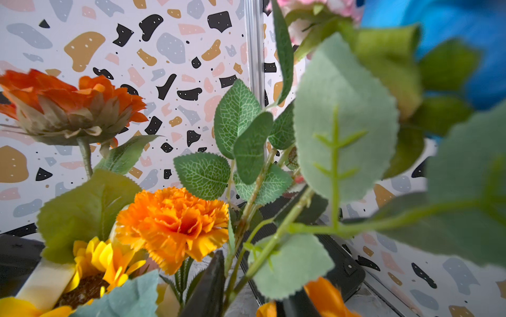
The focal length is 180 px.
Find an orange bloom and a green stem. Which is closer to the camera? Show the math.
Orange bloom: pixel (58, 113), depth ≈ 12.8 cm
Green stem: pixel (85, 149), depth ≈ 15.2 cm
Compare the depths: 12.8 < 15.2
Closer: orange bloom
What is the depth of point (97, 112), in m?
0.14
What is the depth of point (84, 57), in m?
0.33
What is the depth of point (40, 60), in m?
0.30
